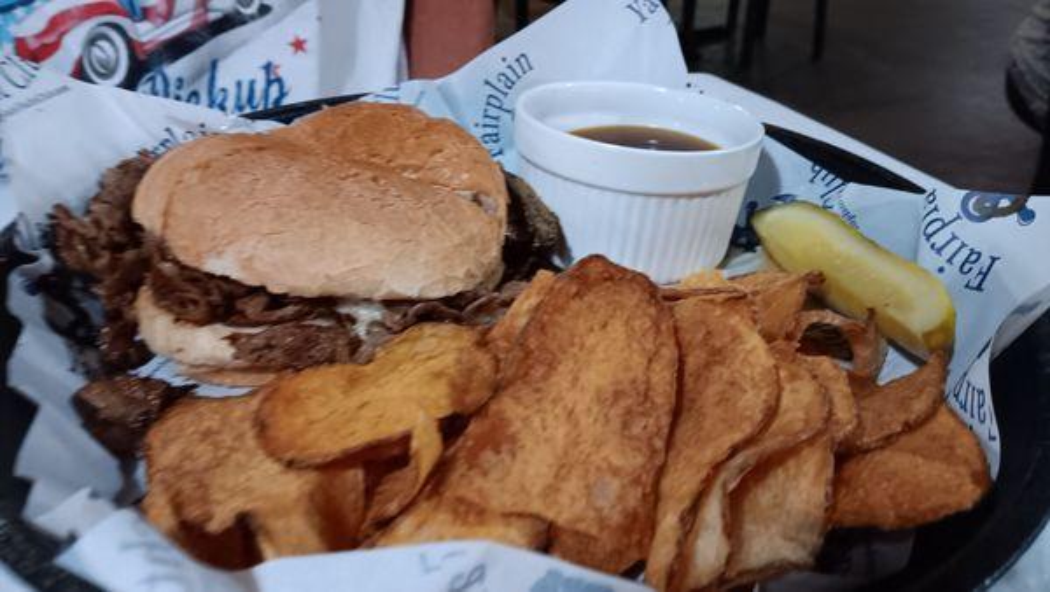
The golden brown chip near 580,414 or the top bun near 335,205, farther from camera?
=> top bun
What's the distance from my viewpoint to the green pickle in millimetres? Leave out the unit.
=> 412
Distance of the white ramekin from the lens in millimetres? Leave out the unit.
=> 430
